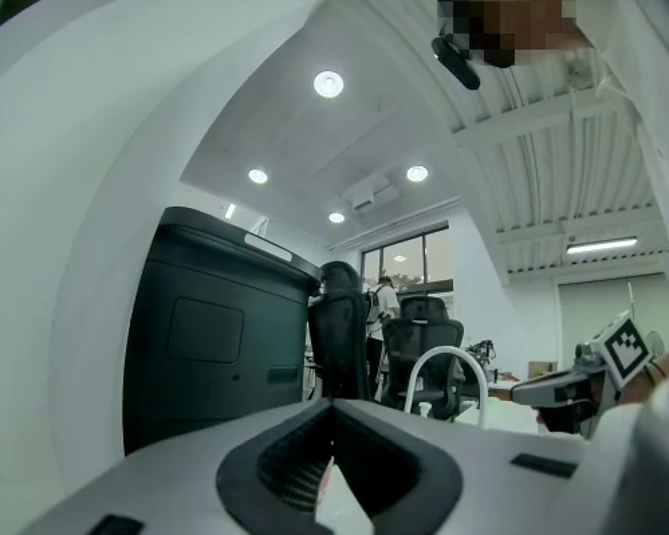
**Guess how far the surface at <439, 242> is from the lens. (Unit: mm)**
5765 mm

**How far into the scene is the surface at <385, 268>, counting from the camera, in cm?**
685.6 cm

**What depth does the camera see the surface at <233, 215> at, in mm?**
6791 mm

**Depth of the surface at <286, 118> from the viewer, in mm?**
4225 mm

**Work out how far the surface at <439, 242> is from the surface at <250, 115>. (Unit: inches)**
237.9 in

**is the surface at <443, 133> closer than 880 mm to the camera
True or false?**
false

